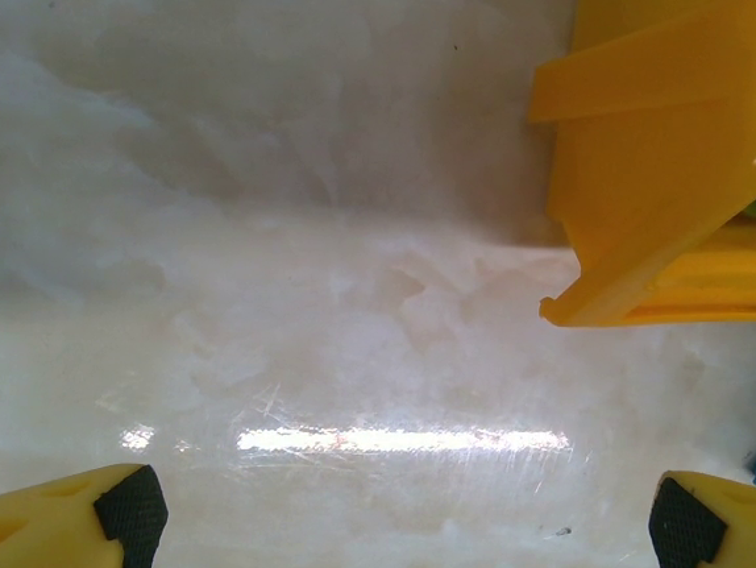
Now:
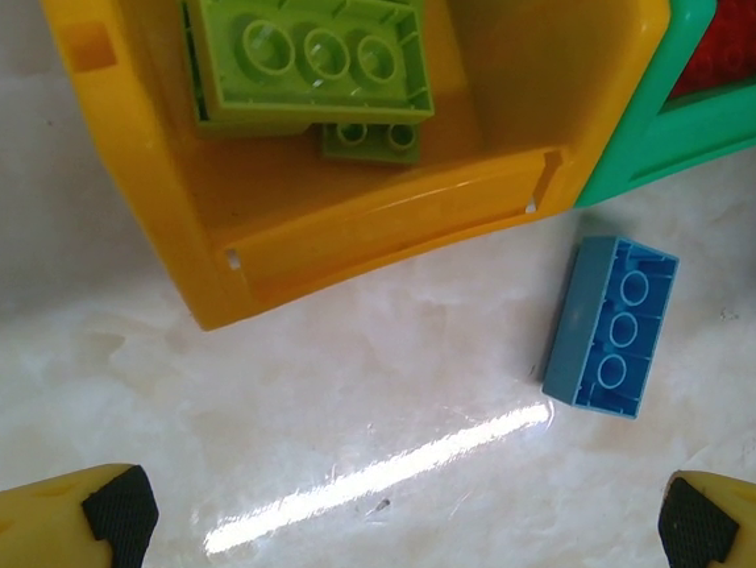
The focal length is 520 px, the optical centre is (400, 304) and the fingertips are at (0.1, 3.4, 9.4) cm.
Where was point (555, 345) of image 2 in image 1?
out of view
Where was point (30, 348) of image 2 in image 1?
[342, 266]
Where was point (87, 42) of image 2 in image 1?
out of view
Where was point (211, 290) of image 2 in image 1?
[609, 295]
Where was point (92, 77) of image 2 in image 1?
out of view
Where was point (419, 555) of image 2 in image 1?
out of view
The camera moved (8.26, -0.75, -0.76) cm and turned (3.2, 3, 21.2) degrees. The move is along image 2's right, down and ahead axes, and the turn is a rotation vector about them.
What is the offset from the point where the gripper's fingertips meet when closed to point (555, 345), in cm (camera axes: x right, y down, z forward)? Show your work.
In image 1: out of view, so can't triangulate
Depth ≈ 20.2 cm
Right of the camera = (x − centre x) × depth / focal length = (555 − 400) × 20.2 / 520 = 6.0 cm
Down from the camera = (y − centre y) × depth / focal length = (345 − 304) × 20.2 / 520 = 1.6 cm
From the fingertips = (right, down, depth) − fingertips = (6.0, 1.6, 20.2) − (0.1, 3.4, 9.4) = (5.9, -1.8, 10.8) cm
Between the fingers? no
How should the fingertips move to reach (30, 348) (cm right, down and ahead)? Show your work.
In image 1: (342, 266)
Lens distortion: small
Without the rotation = (342, 266) rotated by (-3.2, -3, -21.2) degrees = (310, 323)
Parallax in x = 310 − 30 = 280 px
Pixels from centre = 310 − 400 = -90 px
Depth = (focal length × move right − pixels from centre × move ahead) / parallax = (520 × 8.26 − (-90) × (-0.76)) / 280 = (4295.2 − 68.4) / 280 = 4226.8 / 280 = 15.1 cm
Right of the camera ≈ -10.9 cm
Down from the camera ≈ 1.3 cm
From the fingertips = (right, down, depth) − fingertips = (-10.9, 1.3, 15.1) − (0.1, 3.4, 9.4) = (-11.0, -2.1, 5.7) cm
Between the fingers? no
